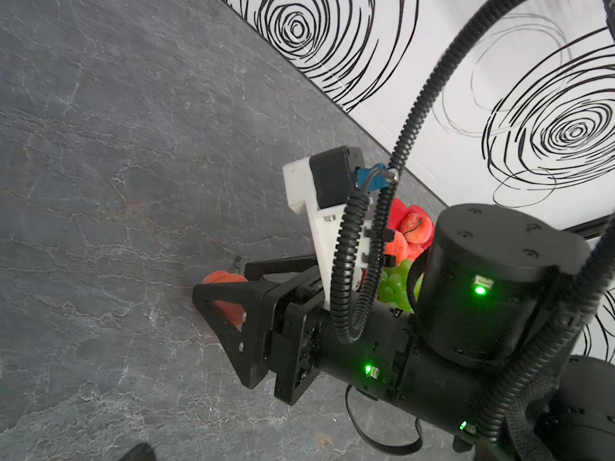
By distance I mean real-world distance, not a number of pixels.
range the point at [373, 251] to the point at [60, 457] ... 21 cm
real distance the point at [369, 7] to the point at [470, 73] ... 19 cm
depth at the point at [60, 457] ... 19 cm
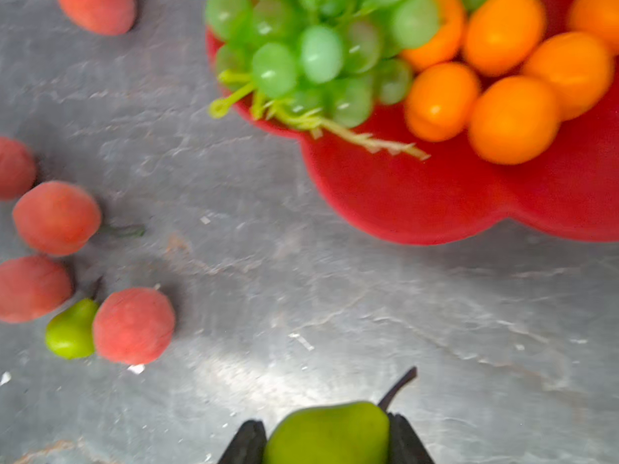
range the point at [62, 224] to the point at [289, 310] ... 14 cm
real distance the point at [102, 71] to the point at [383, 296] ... 23 cm
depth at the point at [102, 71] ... 23 cm
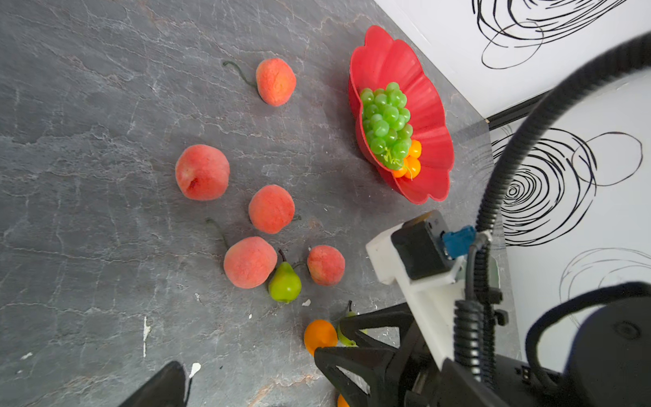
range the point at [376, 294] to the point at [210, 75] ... 31 cm
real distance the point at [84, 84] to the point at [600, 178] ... 95 cm
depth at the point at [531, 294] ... 70 cm
